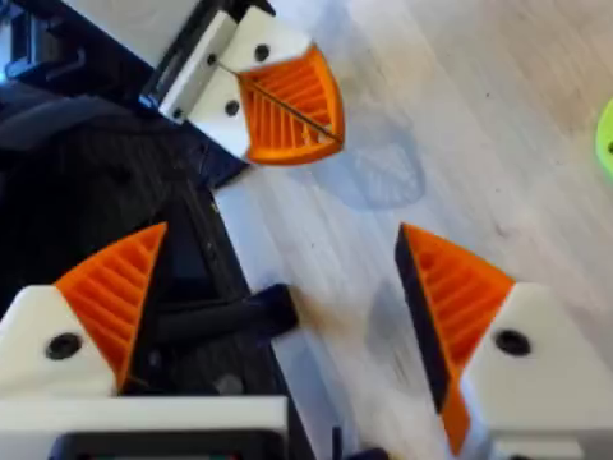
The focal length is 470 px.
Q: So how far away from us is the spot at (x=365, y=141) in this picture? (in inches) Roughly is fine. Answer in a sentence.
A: I'd say 17 inches.
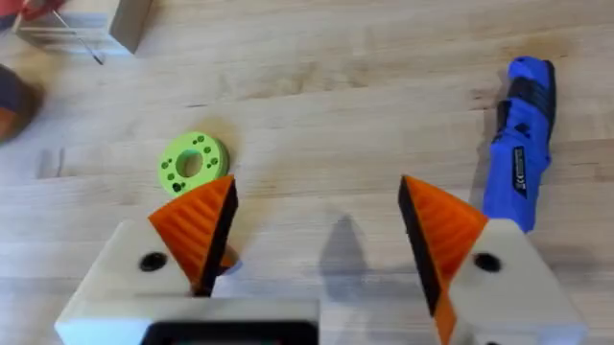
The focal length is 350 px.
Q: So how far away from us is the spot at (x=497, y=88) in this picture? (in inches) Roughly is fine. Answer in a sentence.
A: I'd say 16 inches.
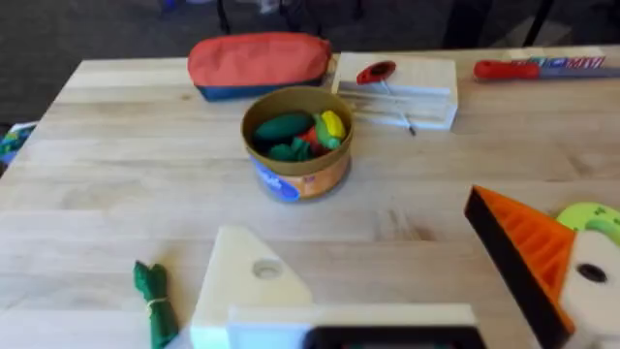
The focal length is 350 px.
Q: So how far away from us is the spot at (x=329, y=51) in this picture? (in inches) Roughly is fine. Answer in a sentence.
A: I'd say 23 inches.
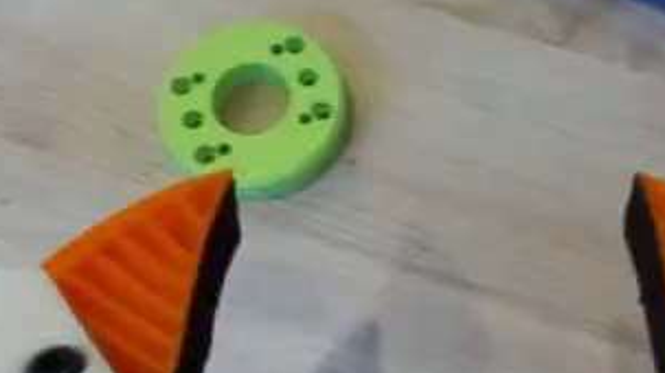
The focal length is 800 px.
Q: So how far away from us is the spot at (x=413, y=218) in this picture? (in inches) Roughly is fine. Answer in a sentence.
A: I'd say 15 inches.
